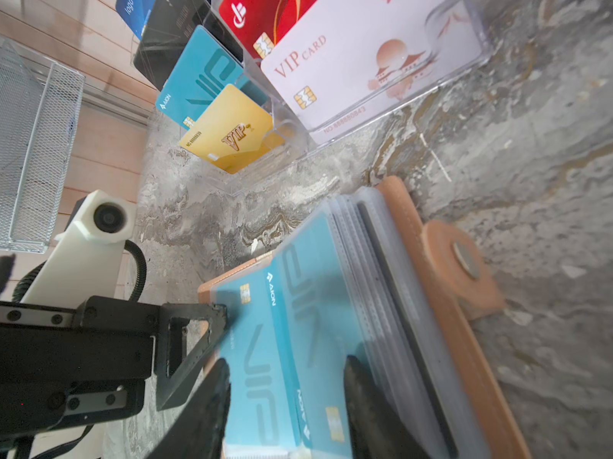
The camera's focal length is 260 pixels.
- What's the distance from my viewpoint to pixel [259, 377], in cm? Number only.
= 14.5
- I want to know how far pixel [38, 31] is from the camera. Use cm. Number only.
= 43.6
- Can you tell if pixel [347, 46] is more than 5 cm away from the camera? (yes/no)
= Yes
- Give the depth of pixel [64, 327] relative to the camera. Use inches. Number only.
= 5.9
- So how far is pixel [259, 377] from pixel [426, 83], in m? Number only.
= 0.163
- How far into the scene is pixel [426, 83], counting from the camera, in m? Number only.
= 0.119
